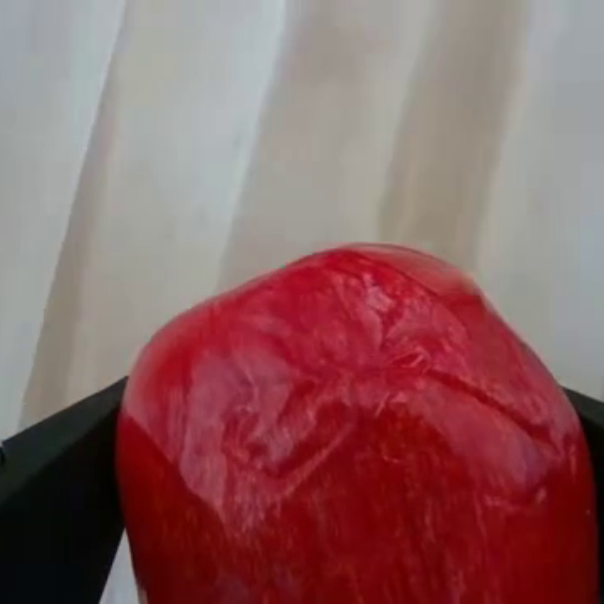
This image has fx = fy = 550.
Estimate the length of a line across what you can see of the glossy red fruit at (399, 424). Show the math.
Real size: about 6.4 cm
Endpoints: (119, 424), (577, 424)
Size in pixels = 577 - 119 = 458 px
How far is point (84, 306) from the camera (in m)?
0.159
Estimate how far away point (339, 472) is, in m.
0.067
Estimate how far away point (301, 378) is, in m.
0.071
